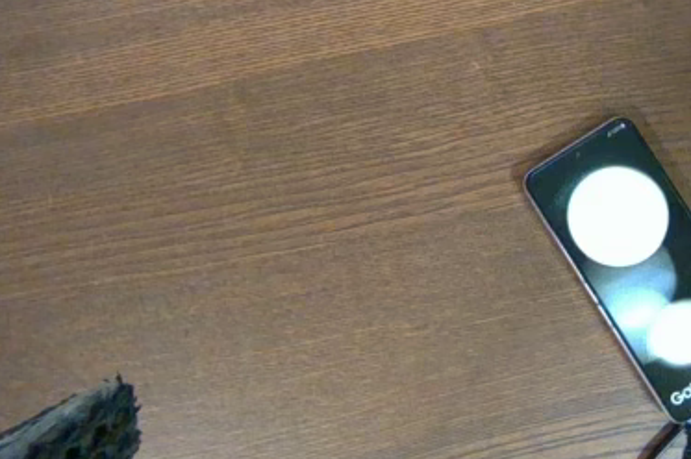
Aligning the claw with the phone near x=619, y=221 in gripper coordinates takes 11 cm right and 8 cm down.
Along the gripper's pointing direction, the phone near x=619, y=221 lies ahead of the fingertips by 23 cm.
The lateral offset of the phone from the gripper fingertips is 11 cm right.
